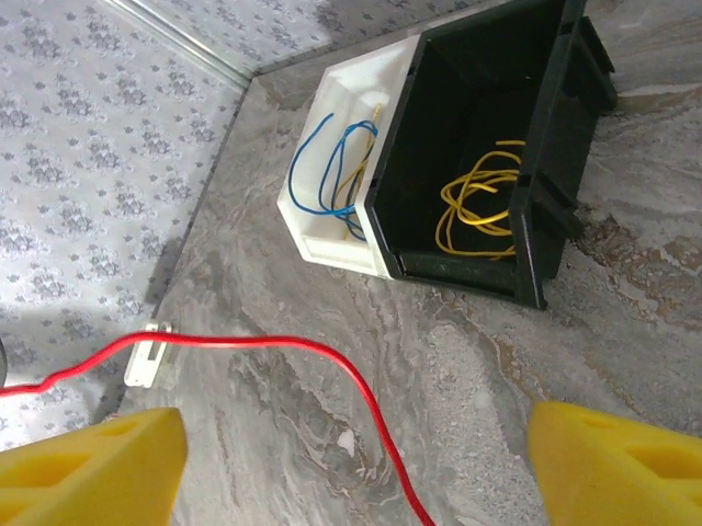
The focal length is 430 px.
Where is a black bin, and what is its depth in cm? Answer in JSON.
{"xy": [518, 70], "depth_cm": 30.9}
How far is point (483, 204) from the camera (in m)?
0.317
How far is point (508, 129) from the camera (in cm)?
32.5
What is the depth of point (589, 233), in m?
0.265
